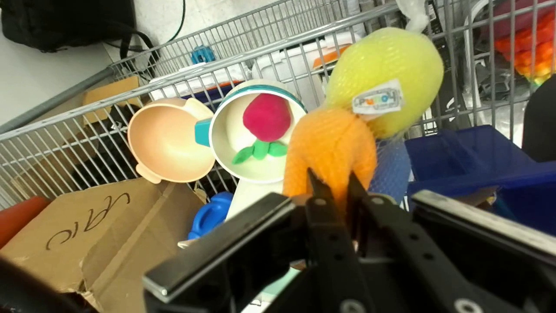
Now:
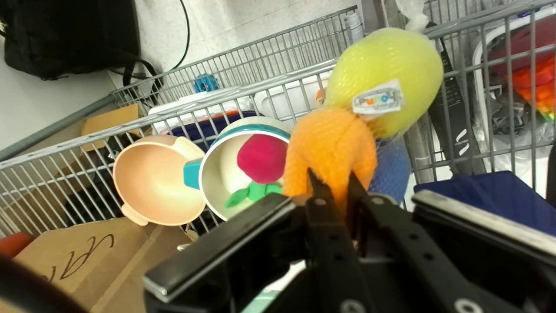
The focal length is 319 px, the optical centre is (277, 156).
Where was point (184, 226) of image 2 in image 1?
[193, 185]
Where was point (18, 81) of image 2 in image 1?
[17, 54]
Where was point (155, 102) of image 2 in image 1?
[153, 75]
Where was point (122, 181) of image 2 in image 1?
[136, 143]
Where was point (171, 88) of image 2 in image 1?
[168, 60]
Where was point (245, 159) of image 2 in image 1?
[250, 118]
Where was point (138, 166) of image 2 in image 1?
[150, 128]
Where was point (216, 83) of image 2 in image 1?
[213, 55]
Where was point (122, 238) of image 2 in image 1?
[137, 195]
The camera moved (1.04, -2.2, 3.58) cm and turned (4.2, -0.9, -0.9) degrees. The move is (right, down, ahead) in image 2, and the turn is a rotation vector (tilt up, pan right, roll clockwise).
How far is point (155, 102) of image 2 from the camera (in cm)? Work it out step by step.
Match in image 1: (153, 75)
Lens distortion: small
Without the rotation = (153, 75) rotated by (-4.2, 0.9, 0.9) degrees = (162, 98)
Shift in x = 162 - 155 = 7 px, too small to triangulate
Depth ≈ 120.4 cm
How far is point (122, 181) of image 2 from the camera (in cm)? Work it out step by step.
Match in image 1: (136, 143)
Lens distortion: small
Without the rotation = (136, 143) rotated by (-4.2, 0.9, 0.9) degrees = (142, 164)
Shift in x = 142 - 122 = 20 px
Pixels from centre = 142 - 277 = -135 px
Depth = (focal length * move right - pixels from centre * move ahead) / shift = (319 * 1.04 - (-135) * 3.58) / 20 = (331.76 - (-483.3)) / 20 = 815.06 / 20 = 40.8 cm
